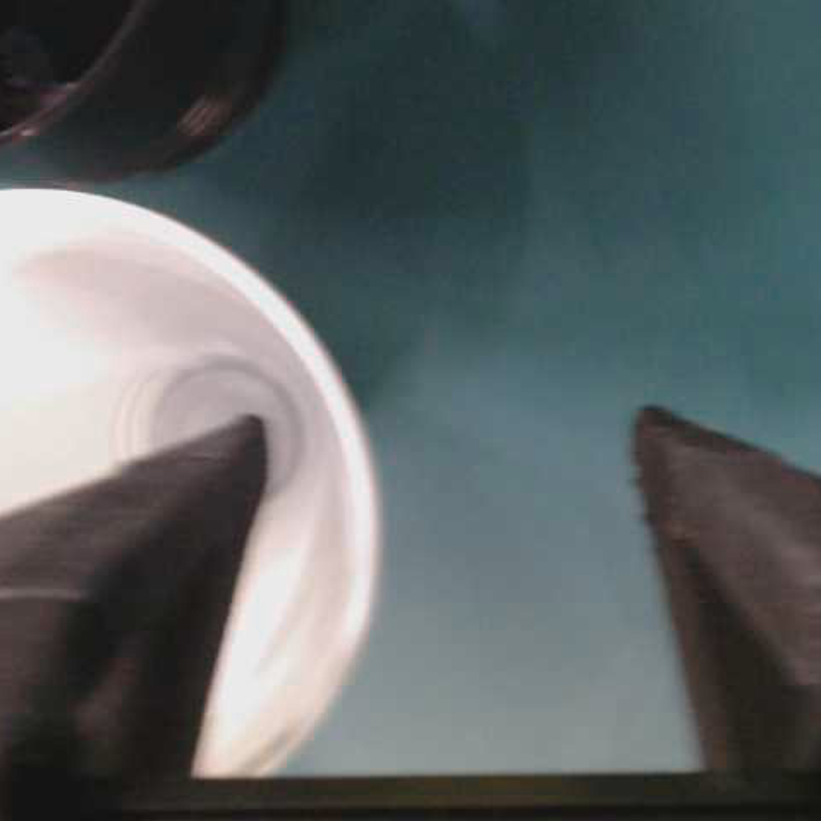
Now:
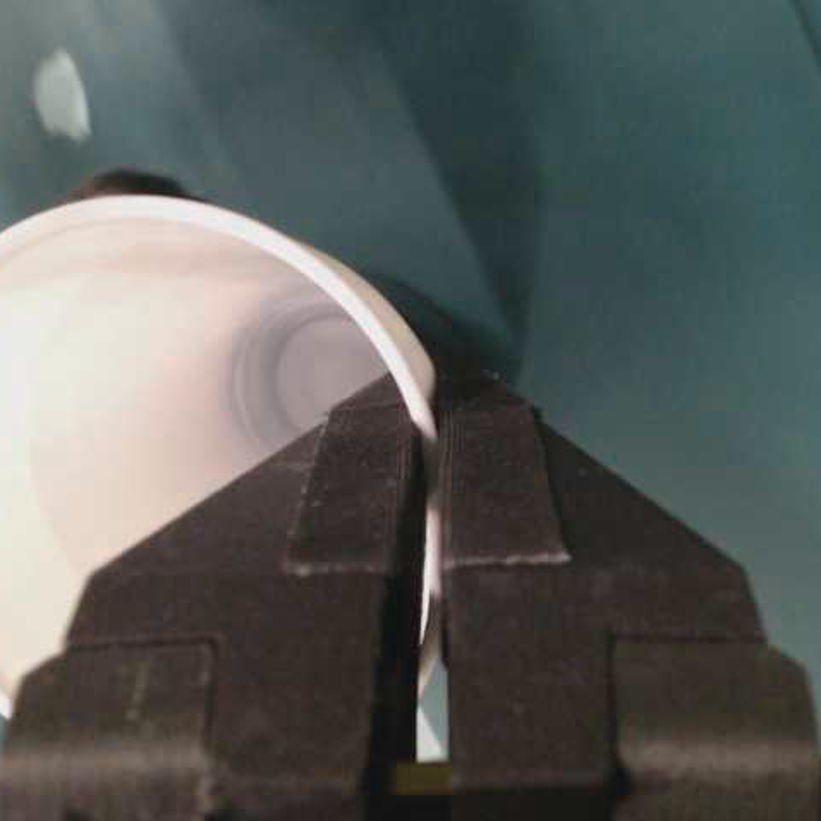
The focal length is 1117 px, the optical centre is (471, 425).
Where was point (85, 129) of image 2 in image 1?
out of view
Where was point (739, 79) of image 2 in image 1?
out of view
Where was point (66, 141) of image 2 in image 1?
out of view
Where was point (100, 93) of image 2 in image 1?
out of view
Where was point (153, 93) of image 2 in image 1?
out of view
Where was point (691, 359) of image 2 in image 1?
out of view
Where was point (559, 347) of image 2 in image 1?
out of view
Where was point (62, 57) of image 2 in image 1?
out of view
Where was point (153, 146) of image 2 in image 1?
out of view
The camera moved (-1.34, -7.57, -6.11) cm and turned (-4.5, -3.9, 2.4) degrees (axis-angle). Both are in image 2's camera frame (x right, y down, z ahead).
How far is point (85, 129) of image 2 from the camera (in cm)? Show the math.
Match in image 1: out of view, so can't triangulate
Estimated depth ≈ 23.3 cm
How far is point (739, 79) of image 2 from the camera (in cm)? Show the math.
Match in image 1: out of view, so can't triangulate
Estimated depth ≈ 22.2 cm
